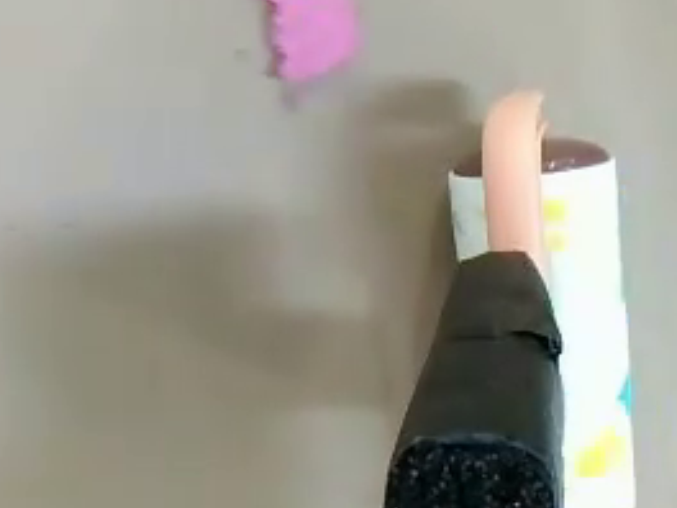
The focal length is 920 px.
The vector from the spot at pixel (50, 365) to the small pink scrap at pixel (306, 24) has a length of 0.100m.
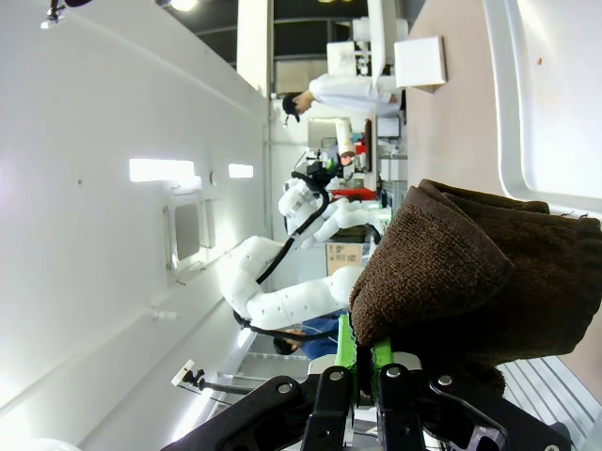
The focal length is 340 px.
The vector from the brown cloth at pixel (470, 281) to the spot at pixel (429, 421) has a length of 0.048m.
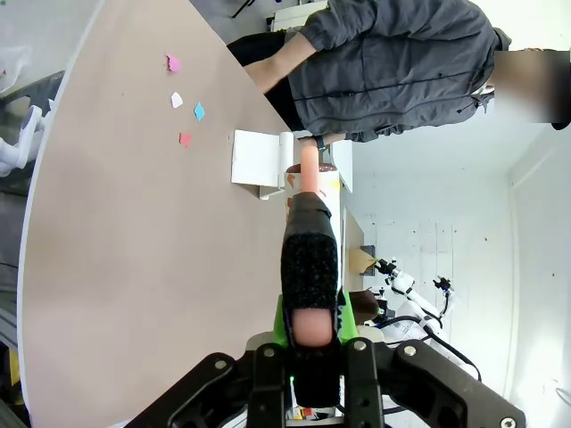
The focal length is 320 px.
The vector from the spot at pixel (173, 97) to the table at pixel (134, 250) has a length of 0.215m.
